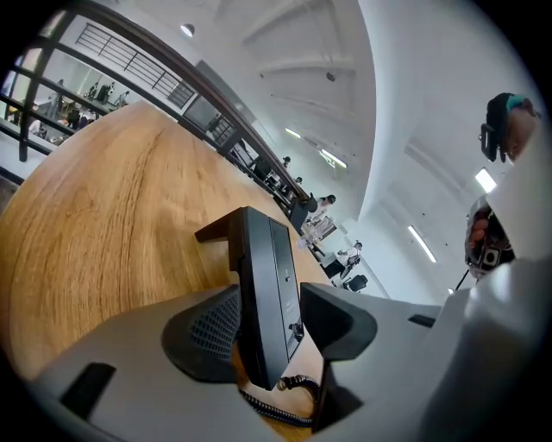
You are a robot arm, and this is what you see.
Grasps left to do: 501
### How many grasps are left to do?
501 grasps

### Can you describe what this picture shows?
A gripper's two jaws are around a black desk phone on a wooden surface, with a white-walled office and people in the background.

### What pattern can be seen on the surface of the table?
Wood grain

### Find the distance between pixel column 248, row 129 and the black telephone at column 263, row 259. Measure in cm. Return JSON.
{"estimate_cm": 81.9}

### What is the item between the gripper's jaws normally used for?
It is normally used for making and answering calls.

